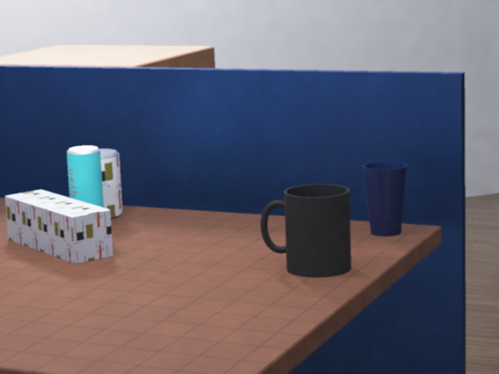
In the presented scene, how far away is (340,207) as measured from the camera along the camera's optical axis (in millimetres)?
1813

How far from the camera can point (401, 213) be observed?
2034 millimetres

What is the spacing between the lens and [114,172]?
7.240ft

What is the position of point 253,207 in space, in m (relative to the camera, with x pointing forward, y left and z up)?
(2.314, -0.007, -0.036)

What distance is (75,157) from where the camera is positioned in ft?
6.893

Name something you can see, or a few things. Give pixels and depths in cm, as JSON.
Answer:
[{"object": "can", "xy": [85, 174], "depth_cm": 210.5}, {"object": "box", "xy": [59, 226], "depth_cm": 195.9}]

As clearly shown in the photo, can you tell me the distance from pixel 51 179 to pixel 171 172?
25.5 cm

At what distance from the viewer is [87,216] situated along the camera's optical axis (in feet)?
6.366

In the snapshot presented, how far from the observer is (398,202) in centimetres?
202.2

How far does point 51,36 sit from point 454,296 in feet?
10.268

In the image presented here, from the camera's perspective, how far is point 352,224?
6.946 feet

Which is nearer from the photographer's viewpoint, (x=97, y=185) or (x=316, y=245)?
(x=316, y=245)

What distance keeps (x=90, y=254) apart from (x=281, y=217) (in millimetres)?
373

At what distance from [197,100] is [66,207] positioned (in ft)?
1.375

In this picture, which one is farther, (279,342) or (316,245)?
(316,245)

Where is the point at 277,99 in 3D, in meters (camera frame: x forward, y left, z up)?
(2.254, -0.047, 0.149)

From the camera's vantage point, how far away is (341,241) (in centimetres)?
182.3
